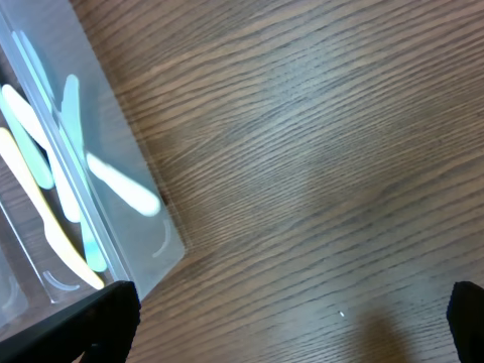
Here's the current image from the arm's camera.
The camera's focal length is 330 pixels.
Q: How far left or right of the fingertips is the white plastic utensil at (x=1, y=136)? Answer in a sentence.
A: In the left-right direction, the white plastic utensil at (x=1, y=136) is displaced from the claw by 26.5 cm left.
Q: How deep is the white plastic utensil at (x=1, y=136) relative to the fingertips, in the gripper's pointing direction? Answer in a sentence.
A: The forward offset of the white plastic utensil at (x=1, y=136) from the gripper's fingertips along the tool axis is 21.4 cm.
